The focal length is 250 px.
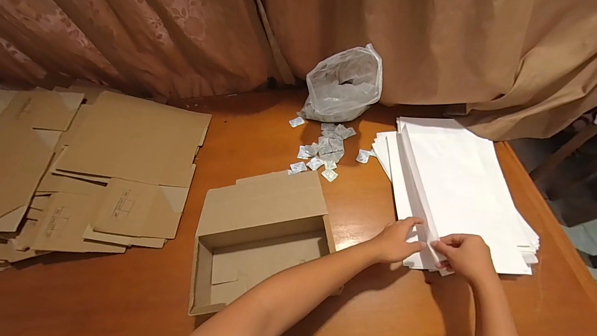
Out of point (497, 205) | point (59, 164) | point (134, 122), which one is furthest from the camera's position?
point (134, 122)

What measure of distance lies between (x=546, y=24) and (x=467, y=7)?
0.216 meters

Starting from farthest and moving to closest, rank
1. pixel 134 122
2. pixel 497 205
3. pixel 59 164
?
pixel 134 122, pixel 59 164, pixel 497 205

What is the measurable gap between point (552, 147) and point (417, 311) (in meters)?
0.840

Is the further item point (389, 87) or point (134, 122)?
point (134, 122)

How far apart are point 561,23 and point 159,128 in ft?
3.462

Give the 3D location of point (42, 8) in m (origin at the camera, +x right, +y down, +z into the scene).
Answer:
(-0.660, -0.410, 0.647)

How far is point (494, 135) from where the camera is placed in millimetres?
652

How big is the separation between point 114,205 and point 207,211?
0.247m

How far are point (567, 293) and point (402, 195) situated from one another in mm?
334

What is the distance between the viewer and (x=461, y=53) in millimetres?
529

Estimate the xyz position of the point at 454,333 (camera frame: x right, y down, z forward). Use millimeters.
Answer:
(288, 306, 463)

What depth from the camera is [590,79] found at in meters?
0.562

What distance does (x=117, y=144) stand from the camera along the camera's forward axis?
73.9 centimetres

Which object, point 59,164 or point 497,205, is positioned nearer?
point 497,205

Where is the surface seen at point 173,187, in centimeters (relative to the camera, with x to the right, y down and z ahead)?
(-32.5, 5.2, 65.5)

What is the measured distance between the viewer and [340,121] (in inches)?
28.20

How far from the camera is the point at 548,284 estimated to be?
0.483 meters

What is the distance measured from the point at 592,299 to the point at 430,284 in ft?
0.926

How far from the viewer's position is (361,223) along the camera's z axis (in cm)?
57.6

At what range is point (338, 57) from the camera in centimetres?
52.7

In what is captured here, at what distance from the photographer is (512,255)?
498 millimetres

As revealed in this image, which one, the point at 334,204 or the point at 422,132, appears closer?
the point at 334,204
